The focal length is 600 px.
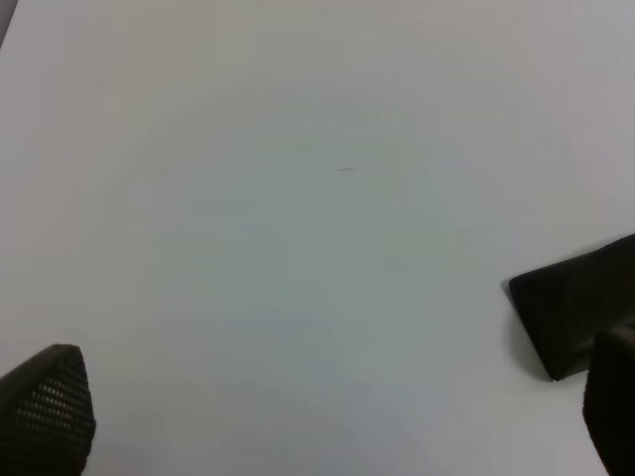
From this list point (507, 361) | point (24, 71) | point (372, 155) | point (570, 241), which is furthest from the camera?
point (24, 71)

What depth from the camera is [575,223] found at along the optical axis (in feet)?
1.397

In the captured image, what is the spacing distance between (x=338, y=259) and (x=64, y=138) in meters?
0.234

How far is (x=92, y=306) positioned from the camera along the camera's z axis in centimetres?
39.0

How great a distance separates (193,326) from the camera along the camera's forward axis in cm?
38.3

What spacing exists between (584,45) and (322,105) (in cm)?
23.6

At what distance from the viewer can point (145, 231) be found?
1.381 ft

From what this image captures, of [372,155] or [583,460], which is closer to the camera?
[583,460]

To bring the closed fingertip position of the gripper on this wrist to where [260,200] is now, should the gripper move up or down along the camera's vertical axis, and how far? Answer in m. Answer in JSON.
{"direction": "up", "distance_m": 0.056}

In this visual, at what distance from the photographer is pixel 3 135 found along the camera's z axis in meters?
0.468

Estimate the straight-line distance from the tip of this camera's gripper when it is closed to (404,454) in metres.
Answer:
0.244

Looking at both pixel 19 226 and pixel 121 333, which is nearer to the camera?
pixel 121 333

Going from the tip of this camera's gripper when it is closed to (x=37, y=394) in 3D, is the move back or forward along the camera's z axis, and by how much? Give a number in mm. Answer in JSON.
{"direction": "back", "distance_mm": 20}

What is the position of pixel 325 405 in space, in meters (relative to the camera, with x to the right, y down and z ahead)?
(0.003, 0.098, 0.356)

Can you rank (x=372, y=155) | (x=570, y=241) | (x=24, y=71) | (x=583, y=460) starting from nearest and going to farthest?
(x=583, y=460) → (x=570, y=241) → (x=372, y=155) → (x=24, y=71)

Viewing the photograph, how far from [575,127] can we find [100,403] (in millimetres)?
393

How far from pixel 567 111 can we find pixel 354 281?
230 mm

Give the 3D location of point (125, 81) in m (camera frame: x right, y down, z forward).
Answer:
(-0.160, -0.129, 0.500)

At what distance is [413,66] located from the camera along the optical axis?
511 millimetres

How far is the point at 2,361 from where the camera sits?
1.215 feet

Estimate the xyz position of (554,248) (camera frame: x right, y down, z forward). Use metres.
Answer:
(0.159, 0.006, 0.415)

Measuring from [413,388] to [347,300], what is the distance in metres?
0.069

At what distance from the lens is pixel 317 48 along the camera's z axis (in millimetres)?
523

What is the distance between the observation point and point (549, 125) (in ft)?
1.559

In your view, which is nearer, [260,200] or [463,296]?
[463,296]

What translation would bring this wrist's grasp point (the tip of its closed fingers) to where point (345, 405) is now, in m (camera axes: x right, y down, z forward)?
(0.011, 0.070, 0.236)

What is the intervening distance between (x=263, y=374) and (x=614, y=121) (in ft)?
1.102
